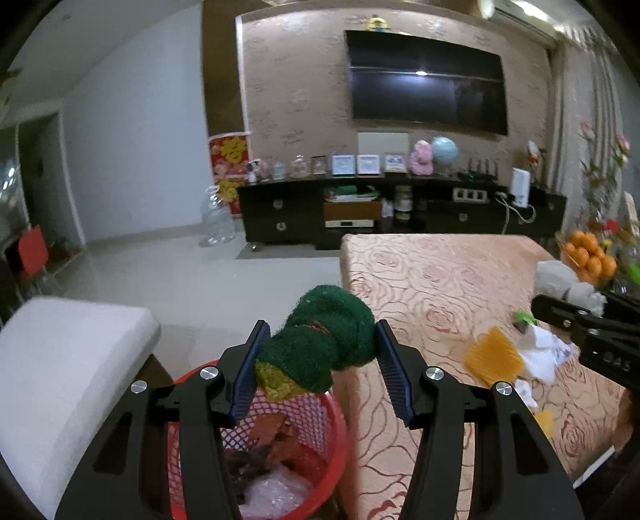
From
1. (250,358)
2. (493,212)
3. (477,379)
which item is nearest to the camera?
(250,358)

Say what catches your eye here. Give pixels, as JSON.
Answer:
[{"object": "red mesh basket", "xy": [320, 472]}]

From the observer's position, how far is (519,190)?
3.780ft

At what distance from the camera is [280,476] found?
0.221 meters

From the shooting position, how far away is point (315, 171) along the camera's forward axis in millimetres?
1384

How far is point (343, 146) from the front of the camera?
1612 mm

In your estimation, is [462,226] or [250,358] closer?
[250,358]

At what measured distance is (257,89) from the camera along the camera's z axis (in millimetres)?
1424

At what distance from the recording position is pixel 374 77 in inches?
48.60

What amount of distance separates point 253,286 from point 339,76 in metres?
1.510

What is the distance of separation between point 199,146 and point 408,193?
162.2 cm

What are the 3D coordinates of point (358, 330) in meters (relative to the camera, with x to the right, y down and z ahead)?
(0.017, 0.029, 0.108)

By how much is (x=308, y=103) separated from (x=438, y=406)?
1.851 meters

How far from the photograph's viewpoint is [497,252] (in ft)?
1.829

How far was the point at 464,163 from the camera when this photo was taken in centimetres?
150.7

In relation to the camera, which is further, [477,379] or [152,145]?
[152,145]

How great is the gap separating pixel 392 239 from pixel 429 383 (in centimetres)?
62.8

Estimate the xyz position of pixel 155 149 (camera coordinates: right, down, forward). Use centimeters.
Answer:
(-146.0, -104.5, 166.2)
